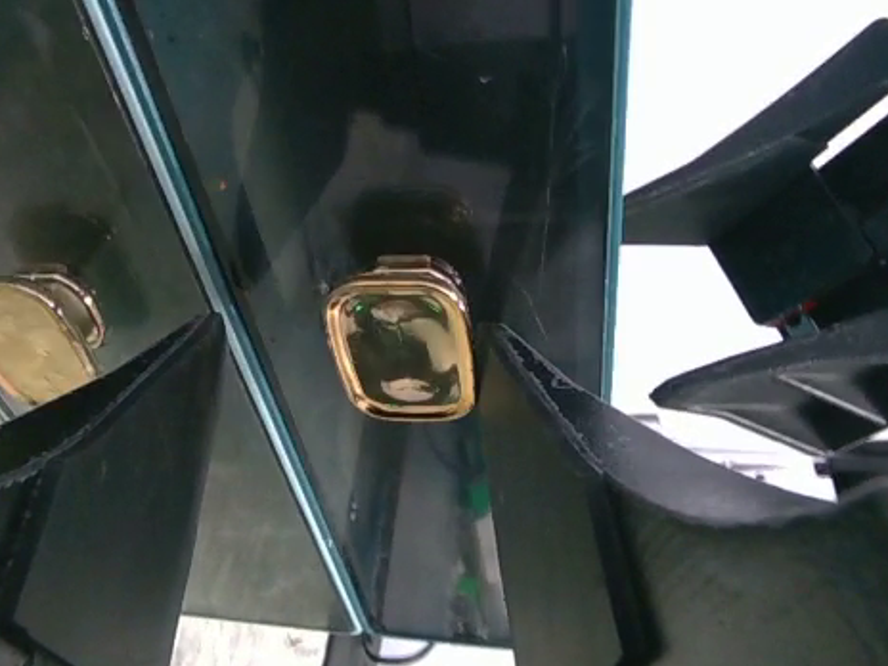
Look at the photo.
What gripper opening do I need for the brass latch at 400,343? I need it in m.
about 0.027 meters
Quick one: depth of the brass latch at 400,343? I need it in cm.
about 13.8 centimeters
